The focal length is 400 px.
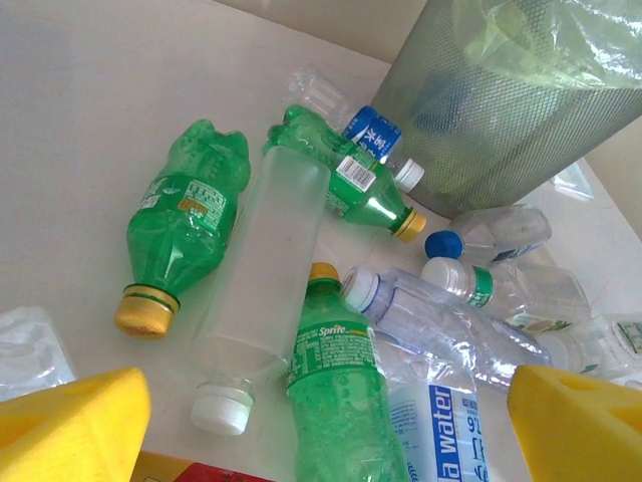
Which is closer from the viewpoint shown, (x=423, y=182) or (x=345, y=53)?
(x=423, y=182)

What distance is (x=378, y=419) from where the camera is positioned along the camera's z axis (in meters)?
0.219

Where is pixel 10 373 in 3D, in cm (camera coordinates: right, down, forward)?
(-12.4, 5.3, 15.6)

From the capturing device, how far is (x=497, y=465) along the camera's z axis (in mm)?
294

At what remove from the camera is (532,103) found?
1.057 feet

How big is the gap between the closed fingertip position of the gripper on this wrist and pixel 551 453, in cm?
4.7

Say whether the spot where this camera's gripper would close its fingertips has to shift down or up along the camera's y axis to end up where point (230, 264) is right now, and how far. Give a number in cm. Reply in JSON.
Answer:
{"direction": "up", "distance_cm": 2.0}

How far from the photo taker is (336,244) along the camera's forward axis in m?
0.352

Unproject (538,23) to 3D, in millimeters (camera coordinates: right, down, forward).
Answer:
(151, -151, 273)

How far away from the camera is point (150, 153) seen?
322mm

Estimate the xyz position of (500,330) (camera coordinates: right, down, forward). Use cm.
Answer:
(14.0, 7.1, 30.9)

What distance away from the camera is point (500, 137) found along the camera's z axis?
13.91 inches

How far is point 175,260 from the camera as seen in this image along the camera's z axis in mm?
229

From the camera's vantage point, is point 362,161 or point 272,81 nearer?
point 362,161

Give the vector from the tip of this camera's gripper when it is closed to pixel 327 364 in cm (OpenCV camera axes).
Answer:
(0.2, 3.6, 13.3)

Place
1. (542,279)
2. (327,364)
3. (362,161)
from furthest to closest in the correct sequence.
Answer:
(542,279), (362,161), (327,364)

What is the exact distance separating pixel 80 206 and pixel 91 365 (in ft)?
0.369

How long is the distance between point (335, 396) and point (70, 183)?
23.3 centimetres

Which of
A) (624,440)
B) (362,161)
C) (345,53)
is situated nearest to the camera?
(624,440)

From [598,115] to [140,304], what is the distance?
14.65 inches

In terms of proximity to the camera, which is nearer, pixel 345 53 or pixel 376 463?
pixel 376 463

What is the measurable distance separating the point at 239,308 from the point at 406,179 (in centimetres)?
23.4

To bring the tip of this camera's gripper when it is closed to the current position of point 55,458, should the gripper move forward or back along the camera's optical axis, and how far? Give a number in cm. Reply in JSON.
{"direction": "back", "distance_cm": 2.9}

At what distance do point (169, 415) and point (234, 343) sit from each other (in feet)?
0.203

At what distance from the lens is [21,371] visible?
0.517ft

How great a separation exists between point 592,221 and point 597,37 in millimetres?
430

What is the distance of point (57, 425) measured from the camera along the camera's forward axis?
6.6 cm
